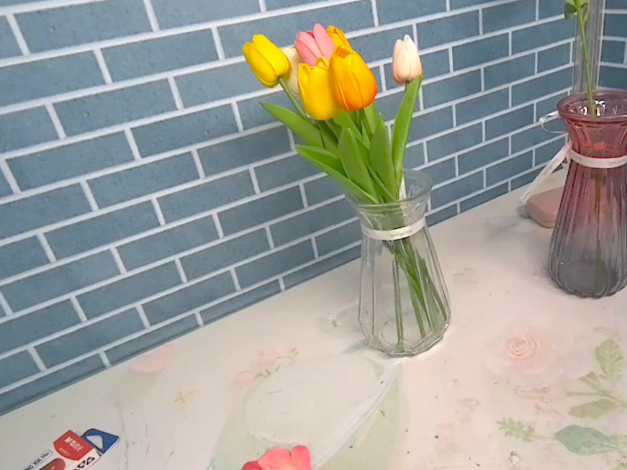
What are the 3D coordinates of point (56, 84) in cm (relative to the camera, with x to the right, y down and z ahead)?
(-25.4, -14.4, 55.9)

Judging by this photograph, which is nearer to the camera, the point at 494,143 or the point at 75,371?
the point at 75,371

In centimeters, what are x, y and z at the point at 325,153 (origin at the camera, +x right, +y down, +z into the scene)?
(1.6, -7.1, 46.9)

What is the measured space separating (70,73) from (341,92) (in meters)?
0.320

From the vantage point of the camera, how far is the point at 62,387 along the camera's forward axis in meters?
0.666

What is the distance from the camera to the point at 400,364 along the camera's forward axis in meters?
0.529

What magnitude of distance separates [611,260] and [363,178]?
32.3 centimetres

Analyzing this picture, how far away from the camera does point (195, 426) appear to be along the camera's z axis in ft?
1.736

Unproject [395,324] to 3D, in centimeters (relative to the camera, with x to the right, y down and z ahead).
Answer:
(9.4, 9.4, 52.3)

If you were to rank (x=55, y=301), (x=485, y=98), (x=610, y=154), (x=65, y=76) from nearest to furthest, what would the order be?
(x=610, y=154) < (x=65, y=76) < (x=55, y=301) < (x=485, y=98)

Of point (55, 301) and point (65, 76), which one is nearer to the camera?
point (65, 76)

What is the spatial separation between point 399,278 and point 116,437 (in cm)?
33.0

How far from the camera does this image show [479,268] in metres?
0.650

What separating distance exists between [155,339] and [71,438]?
15.8cm

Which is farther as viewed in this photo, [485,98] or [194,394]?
[485,98]

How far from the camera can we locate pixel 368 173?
0.455 meters

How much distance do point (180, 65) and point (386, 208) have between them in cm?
29.8

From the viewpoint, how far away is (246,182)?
67.2 centimetres

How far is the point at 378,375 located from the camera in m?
0.523

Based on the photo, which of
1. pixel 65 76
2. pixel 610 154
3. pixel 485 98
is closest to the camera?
pixel 610 154

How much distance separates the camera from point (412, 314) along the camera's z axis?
51.8 cm

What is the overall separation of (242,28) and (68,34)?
0.578 feet

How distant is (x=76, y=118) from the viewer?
0.577m
